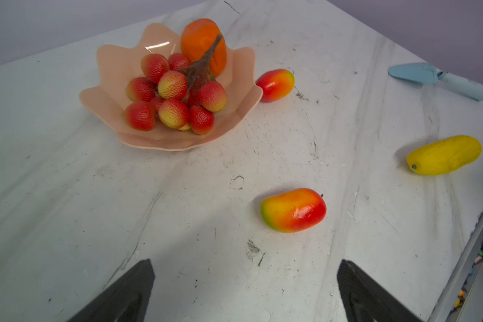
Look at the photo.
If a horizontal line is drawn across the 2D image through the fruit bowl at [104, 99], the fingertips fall below it.
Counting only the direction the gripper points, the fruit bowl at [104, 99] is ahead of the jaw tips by 22 cm.
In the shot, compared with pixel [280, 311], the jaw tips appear higher.
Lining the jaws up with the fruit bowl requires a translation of 20 cm to the left and 5 cm up.
